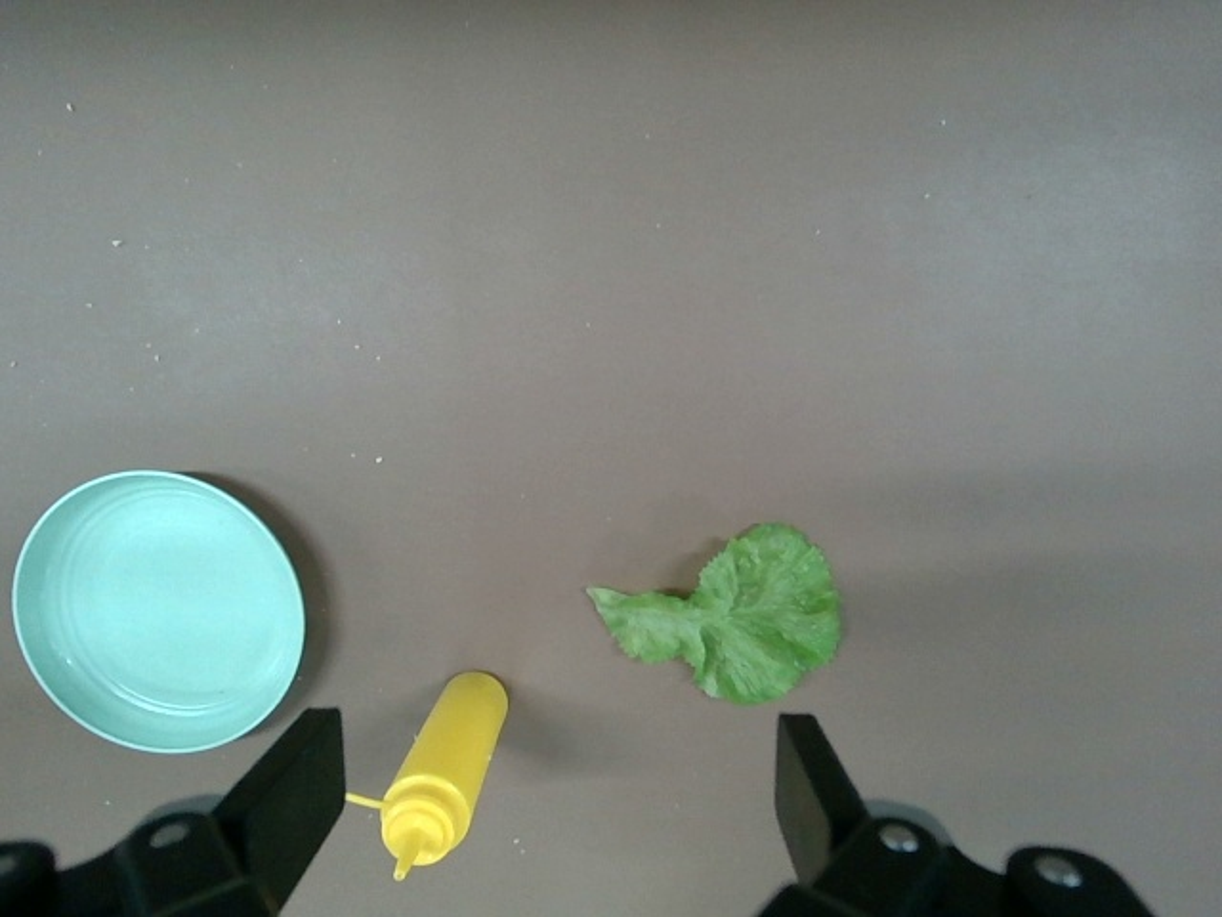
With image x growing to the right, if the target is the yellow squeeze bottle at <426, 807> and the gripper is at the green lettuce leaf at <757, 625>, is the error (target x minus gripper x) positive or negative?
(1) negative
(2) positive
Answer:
1
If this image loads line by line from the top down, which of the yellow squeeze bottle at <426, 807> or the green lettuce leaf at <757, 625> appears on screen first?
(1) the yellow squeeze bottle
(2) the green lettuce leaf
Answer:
2
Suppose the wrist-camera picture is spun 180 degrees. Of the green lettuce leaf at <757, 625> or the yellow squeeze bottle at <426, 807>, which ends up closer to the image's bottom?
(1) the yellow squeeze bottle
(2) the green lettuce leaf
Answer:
2
